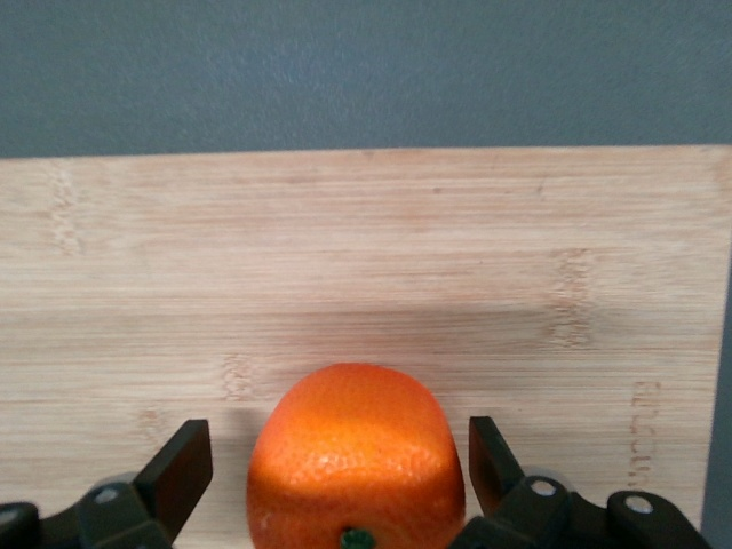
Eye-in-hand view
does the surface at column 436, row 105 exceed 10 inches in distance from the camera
no
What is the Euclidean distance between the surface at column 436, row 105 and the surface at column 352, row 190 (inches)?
1.8
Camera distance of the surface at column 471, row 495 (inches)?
6.8
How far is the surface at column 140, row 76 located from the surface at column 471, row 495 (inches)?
8.0
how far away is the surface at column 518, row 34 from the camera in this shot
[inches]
6.2
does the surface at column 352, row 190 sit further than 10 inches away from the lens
no
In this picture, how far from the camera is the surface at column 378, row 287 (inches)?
6.3
